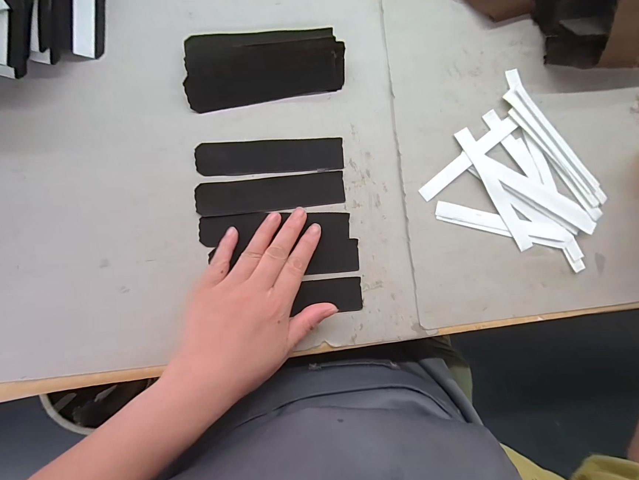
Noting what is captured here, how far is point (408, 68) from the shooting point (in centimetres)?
31.2

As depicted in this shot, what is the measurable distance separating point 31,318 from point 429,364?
1.304 ft

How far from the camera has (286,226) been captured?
272 millimetres

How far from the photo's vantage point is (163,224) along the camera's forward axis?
27.5 cm

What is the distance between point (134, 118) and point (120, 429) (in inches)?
10.29

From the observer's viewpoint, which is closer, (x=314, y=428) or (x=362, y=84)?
(x=314, y=428)

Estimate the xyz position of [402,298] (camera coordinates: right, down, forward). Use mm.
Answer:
(82, 58, 292)

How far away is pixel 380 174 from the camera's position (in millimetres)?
301

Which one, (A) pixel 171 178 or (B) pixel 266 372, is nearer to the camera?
(B) pixel 266 372

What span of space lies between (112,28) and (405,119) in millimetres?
296

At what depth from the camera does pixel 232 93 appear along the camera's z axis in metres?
0.285

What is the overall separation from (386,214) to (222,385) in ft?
0.681

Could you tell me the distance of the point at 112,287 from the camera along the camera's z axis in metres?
0.261

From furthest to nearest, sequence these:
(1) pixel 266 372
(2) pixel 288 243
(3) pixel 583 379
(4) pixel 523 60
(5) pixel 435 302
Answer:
(3) pixel 583 379
(4) pixel 523 60
(5) pixel 435 302
(2) pixel 288 243
(1) pixel 266 372

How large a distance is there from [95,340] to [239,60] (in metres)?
0.284

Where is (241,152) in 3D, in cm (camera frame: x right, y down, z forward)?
(-7.5, -8.4, 28.6)

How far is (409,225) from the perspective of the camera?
0.298 m

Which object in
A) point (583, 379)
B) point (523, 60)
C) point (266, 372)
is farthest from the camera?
point (583, 379)

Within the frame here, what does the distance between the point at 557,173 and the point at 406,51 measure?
0.679 ft

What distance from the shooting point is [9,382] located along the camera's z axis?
0.254 meters

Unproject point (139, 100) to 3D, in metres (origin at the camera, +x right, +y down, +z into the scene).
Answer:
(-0.171, -0.132, 0.281)

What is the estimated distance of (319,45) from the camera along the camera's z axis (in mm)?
278

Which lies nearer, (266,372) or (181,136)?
(266,372)
